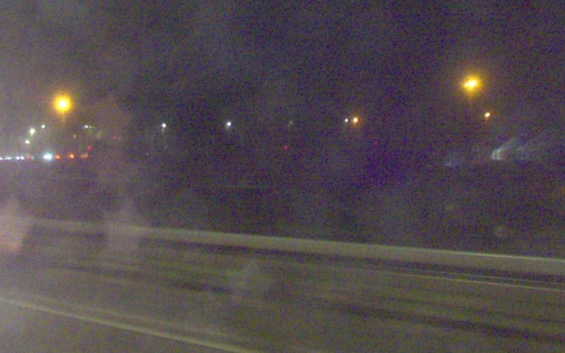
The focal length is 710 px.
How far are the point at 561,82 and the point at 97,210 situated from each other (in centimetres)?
861

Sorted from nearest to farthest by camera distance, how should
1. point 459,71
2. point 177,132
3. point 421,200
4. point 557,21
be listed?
point 421,200 → point 459,71 → point 557,21 → point 177,132

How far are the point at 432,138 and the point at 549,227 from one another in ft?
10.5

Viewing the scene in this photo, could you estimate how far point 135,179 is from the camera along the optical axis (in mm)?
15571

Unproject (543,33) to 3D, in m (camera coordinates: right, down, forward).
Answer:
(4.39, -2.42, 13.30)

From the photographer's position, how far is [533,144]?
509 inches

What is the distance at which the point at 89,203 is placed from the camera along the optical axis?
14453 mm

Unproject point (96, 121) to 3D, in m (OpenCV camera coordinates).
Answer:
(-4.28, -1.23, 15.98)

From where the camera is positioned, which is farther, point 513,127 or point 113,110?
point 113,110

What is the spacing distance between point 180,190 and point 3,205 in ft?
20.8

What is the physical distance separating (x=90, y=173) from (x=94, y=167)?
193mm

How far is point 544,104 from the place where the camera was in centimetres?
1207

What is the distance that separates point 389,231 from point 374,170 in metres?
1.94

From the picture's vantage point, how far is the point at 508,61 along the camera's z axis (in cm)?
1352

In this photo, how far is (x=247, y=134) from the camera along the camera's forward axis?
514 inches

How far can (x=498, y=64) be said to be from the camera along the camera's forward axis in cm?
1355

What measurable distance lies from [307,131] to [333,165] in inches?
42.4

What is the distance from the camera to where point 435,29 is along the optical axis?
11810 mm

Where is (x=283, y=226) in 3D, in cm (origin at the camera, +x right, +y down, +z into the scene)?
(-1, 74, 1108)

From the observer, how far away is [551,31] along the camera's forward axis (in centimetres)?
1293

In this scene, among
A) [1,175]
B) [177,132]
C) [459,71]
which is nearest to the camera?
[1,175]

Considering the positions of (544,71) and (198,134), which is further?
(198,134)

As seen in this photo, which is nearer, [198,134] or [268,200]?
[268,200]
